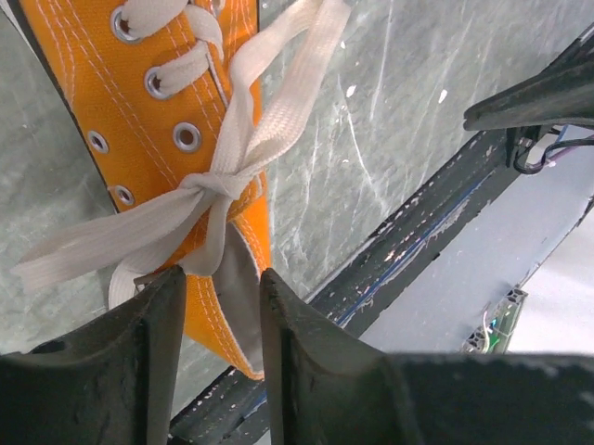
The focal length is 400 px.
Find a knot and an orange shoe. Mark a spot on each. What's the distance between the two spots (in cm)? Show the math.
Knot: at (226, 184), depth ≈ 11.5 cm
Orange shoe: at (156, 64), depth ≈ 10.9 cm
Gap in the image plane ≈ 3.8 cm
Depth gap = 11.5 - 10.9 = 0.6 cm
Straight-line distance = √(gap in the image plane² + depth gap²) = √(3.8² + 0.6²) = 3.8 cm
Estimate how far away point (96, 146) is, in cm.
12.2
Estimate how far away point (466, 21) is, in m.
0.270
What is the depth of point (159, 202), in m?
0.117
